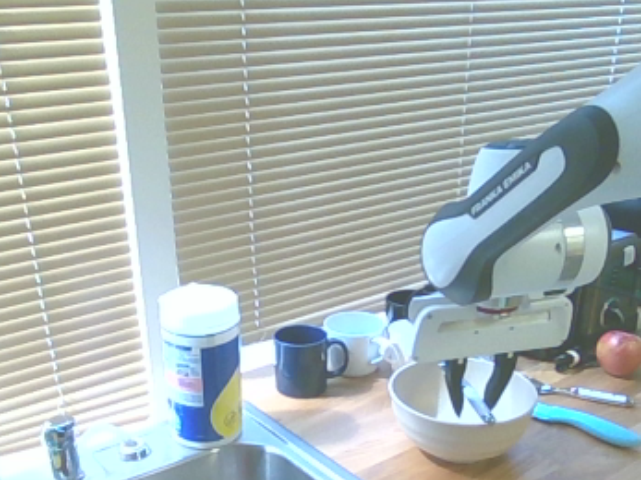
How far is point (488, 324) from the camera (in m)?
0.853
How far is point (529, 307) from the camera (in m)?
0.835
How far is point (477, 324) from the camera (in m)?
0.851
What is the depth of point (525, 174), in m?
0.575
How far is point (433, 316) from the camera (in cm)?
83.3
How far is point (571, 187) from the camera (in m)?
0.539
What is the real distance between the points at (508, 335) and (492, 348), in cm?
2.4
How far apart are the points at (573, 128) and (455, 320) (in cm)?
34.0
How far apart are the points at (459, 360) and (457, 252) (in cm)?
24.8
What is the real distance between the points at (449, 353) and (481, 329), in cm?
4.5
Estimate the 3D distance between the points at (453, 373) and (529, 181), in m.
0.357
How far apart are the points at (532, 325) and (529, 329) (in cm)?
0.6
